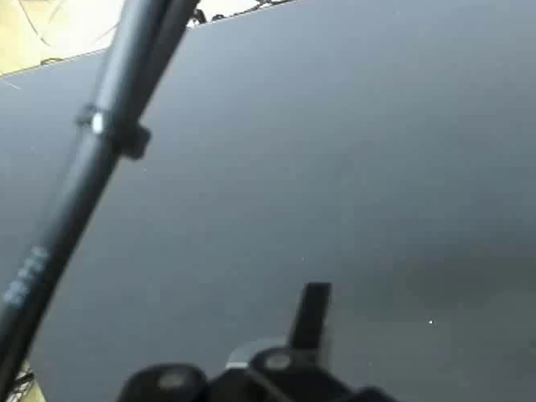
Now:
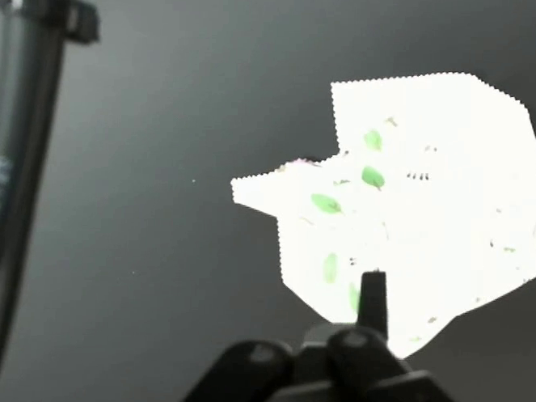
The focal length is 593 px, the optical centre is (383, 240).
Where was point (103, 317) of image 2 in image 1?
[216, 306]
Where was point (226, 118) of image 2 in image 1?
[335, 237]
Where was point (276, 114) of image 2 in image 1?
[362, 246]
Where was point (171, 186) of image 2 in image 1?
[289, 257]
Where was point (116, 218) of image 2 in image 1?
[250, 260]
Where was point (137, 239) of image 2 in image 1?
[256, 274]
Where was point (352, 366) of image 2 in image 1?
on the gripper
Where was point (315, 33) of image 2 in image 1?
[401, 217]
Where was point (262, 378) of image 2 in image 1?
on the gripper
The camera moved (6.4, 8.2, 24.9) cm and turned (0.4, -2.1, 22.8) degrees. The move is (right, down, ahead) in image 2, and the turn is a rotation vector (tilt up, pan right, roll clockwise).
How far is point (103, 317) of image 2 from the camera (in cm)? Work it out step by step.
Match in image 1: (216, 306)
Lens distortion: small
With the camera's turn undone = (216, 306) rotated by (-0.4, 2.1, -22.8) degrees = (277, 364)
Disparity in x = 277 - 103 = 174 px
Pixels from centre = 277 - 383 = -106 px
Depth = (focal length · move right - pixels from centre · move ahead) / disparity = (593 · 6.4 - (-106) · 24.9) / 174 = (3795.2 - (-2639.4)) / 174 = 6434.6 / 174 = 37.0 cm
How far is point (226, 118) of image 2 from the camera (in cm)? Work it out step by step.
Match in image 1: (335, 237)
Lens distortion: small
With the camera's turn undone = (335, 237) rotated by (-0.4, 2.1, -22.8) degrees = (360, 256)
Disparity in y = 256 - 118 = 138 px
Pixels from centre = 256 - 240 = 16 px
Depth = (focal length · move down - pixels from centre · move ahead) / disparity = (593 · 8.2 - 16 · 24.9) / 138 = (4862.6 - 398.4) / 138 = 4464.2 / 138 = 32.3 cm
